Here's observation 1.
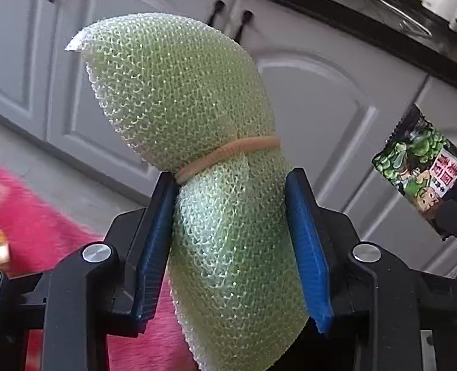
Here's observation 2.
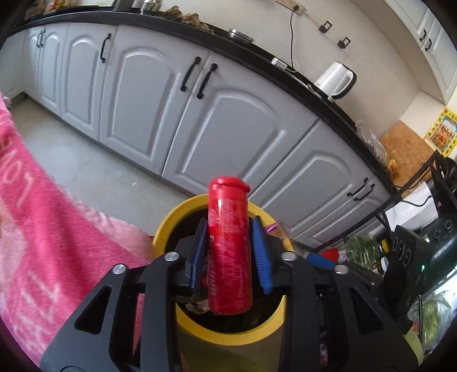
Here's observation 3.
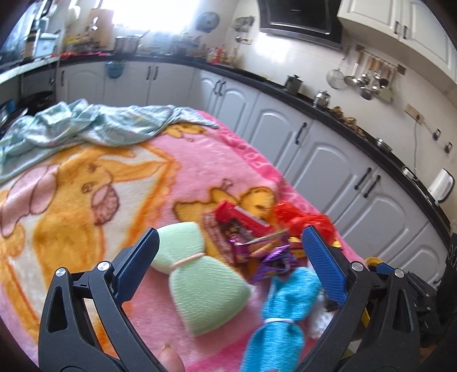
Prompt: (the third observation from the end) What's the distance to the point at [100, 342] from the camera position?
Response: around 0.062 m

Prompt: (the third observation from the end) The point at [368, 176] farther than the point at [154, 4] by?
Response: around 0.111 m

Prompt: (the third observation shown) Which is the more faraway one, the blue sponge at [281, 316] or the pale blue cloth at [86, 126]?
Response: the pale blue cloth

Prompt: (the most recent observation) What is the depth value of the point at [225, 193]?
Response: around 0.324 m

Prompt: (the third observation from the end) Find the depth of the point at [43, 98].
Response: around 0.894 m

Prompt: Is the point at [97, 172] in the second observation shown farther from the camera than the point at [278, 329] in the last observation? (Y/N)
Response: Y

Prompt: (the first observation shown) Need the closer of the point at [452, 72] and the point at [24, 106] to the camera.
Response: the point at [452, 72]

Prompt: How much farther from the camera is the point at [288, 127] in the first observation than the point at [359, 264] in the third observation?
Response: 0.684 m

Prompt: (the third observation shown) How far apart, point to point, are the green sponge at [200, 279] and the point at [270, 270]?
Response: around 0.088 m

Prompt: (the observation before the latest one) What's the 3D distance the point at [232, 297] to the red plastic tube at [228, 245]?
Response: around 0.032 m

